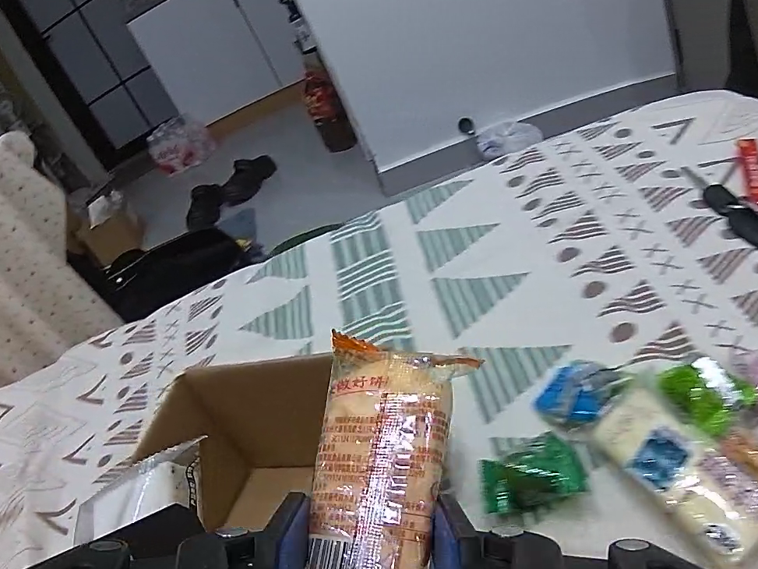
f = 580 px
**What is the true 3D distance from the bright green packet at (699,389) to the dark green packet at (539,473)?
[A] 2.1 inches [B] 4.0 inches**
B

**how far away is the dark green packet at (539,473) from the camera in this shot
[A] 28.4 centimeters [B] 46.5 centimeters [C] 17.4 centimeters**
A

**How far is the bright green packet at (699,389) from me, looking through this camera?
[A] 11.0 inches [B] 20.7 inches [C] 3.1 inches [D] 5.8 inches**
A

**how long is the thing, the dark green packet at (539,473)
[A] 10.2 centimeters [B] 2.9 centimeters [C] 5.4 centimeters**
C

